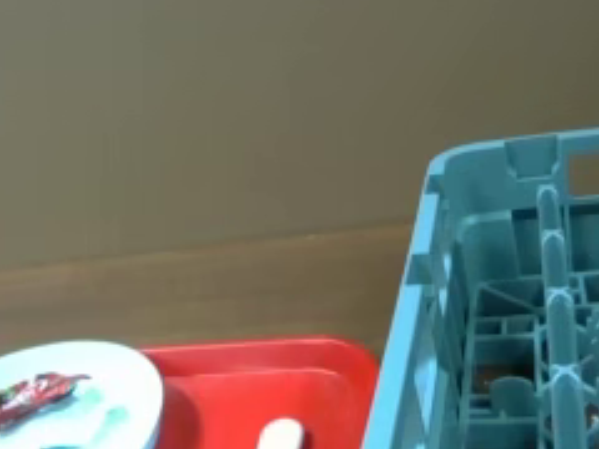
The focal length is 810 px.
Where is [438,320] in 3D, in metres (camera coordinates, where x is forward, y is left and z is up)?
(0.340, -0.058, -0.041)

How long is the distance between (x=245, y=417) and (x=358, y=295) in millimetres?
137

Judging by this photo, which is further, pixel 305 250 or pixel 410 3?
pixel 305 250

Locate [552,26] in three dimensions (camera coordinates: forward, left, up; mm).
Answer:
(549, -171, 133)

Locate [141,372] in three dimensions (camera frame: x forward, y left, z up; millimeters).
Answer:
(454, 89, -84)

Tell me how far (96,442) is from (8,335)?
0.219 metres

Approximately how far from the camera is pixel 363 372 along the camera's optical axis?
43.2 cm

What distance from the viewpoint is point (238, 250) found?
2.123 ft

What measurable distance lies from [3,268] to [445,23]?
16.79 inches

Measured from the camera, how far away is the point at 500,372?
1.366ft

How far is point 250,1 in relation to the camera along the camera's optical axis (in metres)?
0.577

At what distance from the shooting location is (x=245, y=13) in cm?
58.2

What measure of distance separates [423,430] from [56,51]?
1.489 ft

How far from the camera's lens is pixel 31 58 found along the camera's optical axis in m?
0.624

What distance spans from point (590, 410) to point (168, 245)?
1.302 feet

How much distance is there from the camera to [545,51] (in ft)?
1.824

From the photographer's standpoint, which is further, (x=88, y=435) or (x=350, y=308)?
(x=350, y=308)

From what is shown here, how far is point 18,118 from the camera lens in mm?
648

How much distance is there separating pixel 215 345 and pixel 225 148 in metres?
0.194

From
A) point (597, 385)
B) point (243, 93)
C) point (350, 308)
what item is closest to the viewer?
point (597, 385)

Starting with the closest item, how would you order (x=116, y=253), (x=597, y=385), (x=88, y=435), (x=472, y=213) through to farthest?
(x=597, y=385)
(x=88, y=435)
(x=472, y=213)
(x=116, y=253)

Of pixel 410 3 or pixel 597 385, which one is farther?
pixel 410 3

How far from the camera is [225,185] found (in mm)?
640
